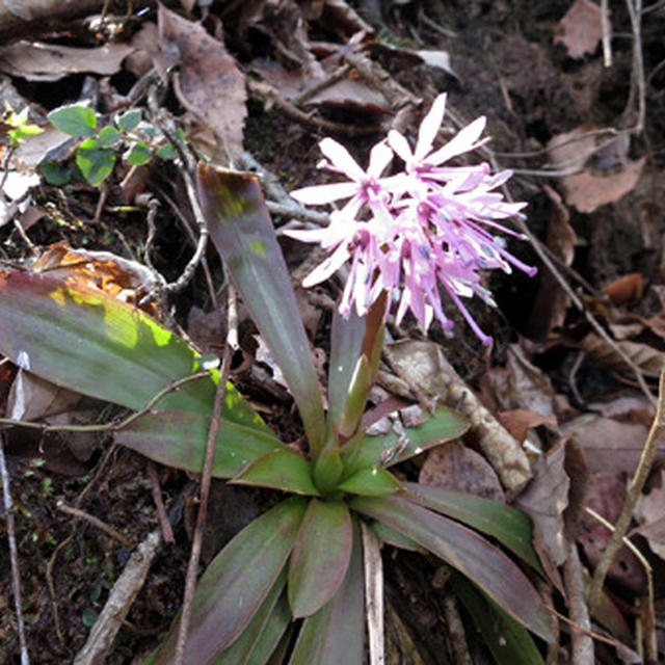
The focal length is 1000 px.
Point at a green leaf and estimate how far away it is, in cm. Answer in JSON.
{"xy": [263, 284], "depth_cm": 31.9}
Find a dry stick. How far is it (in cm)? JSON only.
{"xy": [201, 508], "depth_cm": 28.0}
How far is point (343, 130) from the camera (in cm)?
40.6
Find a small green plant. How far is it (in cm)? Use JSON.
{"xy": [105, 142], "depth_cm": 33.6}
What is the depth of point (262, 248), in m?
0.319
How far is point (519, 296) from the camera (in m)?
0.457
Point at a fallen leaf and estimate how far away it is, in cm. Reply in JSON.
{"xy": [207, 78], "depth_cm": 38.8}
